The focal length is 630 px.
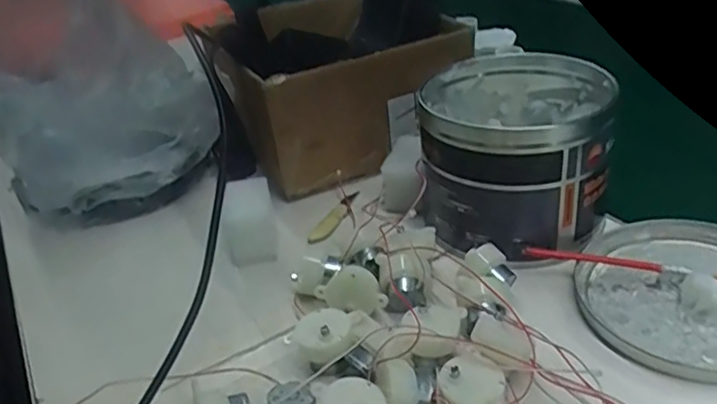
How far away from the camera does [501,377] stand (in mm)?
312

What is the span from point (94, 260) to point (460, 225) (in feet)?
1.157

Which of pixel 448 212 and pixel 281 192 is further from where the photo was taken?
pixel 281 192

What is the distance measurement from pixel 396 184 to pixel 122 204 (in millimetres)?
227

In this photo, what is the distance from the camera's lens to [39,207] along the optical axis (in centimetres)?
54.9

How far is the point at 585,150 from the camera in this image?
1.259 ft

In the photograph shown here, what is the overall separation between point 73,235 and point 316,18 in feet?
1.078

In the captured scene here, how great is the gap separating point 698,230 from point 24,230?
1.745 feet

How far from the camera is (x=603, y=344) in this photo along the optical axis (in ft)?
1.150

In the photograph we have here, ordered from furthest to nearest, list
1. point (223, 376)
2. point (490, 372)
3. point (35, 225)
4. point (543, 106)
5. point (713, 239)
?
point (35, 225) → point (543, 106) → point (713, 239) → point (223, 376) → point (490, 372)

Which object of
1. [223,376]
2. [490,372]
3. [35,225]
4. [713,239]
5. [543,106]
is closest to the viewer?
[490,372]

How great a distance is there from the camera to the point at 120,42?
0.486m

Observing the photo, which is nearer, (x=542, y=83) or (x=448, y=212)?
(x=448, y=212)

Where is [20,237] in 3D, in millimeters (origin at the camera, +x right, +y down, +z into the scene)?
(-298, 31, 555)

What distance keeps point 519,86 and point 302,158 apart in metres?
0.182

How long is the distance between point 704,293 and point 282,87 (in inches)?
12.63

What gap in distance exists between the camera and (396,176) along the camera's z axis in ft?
1.611

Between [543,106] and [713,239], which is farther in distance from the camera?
[543,106]

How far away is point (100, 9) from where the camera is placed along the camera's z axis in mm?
525

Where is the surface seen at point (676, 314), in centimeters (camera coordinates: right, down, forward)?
(18.6, 6.6, 36.9)

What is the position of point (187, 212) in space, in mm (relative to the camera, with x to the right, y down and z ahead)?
(-156, 10, 575)

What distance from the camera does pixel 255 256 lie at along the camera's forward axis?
1.501ft

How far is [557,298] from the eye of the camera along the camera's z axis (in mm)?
389
